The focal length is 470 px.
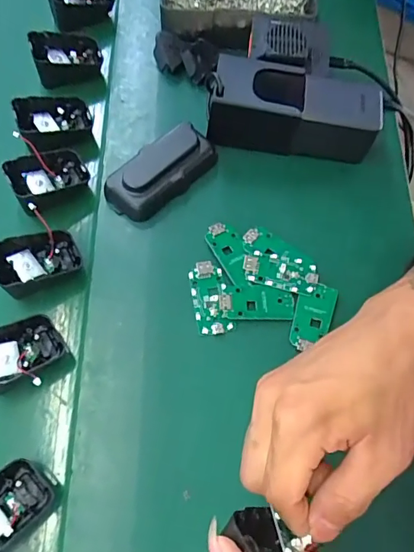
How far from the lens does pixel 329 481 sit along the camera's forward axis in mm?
225

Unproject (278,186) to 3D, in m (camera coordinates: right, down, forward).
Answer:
(0.068, -0.085, 0.449)

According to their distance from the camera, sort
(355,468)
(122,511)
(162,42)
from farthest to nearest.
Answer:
(162,42) > (122,511) > (355,468)

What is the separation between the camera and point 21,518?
323 millimetres

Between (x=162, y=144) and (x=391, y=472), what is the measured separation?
1.110 feet

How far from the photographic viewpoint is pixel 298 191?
44.7 cm

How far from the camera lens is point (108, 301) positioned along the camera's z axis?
1.304 ft

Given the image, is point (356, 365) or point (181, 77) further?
point (181, 77)

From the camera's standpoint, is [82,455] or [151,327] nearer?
[82,455]

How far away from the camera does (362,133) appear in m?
0.43

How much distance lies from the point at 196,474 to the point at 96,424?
0.08 meters

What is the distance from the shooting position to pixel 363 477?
0.22 metres

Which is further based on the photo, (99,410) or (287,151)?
(287,151)

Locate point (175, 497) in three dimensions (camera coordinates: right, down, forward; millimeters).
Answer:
(-23, 162, 332)

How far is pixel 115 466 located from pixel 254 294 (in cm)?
17.5

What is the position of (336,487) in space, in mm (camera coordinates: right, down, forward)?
(64, 104, 223)

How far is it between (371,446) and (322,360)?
0.05 meters

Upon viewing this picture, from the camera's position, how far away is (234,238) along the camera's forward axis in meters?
0.42

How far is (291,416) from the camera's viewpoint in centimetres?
21.4

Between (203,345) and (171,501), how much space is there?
12.0 centimetres

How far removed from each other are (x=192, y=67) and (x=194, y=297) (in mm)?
240

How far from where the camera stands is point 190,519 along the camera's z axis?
32.7 cm

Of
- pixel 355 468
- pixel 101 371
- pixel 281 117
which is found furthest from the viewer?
pixel 281 117
